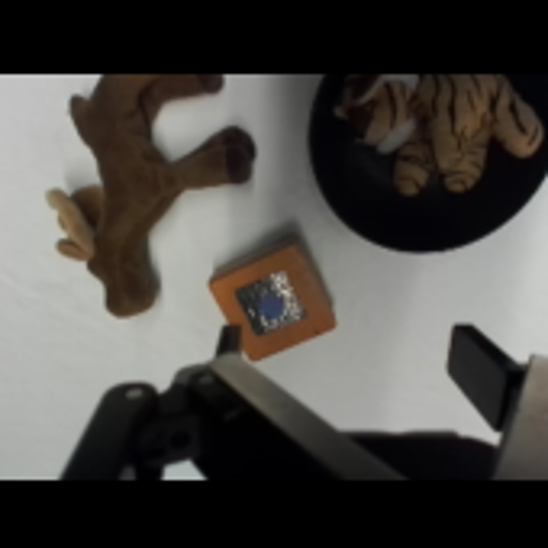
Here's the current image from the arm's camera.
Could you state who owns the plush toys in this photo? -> The photo cannot tell.
Please tell me whether the spot at pixel (62,233) or the spot at pixel (88,107) is farther from the camera. Answer in JSON. -> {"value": "spot at pixel (62,233)"}
Give the depth of the spot at pixel (201,204) relative to the camera. Use inches. Roughly is fine. Answer in JSON. -> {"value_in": 14}
How far does the block seen at (275,301) lie from the point of view of this shot? Use inches. Roughly is fine. Answer in JSON. -> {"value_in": 14}
Check whether the distance from the camera to the spot at pixel (317,227) is below 35 inches. Answer in JSON. -> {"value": true}
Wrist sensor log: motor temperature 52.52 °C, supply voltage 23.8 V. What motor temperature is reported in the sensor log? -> 52.52 °C
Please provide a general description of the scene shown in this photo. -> The photo looks down on a white surface holding a brown plush animal with lighter tan antlers, an orange block with a patterned square on its face, and a round black dish containing a striped plush tiger. Parts of a dark mechanical gripper are visible along the lower edge of the view.
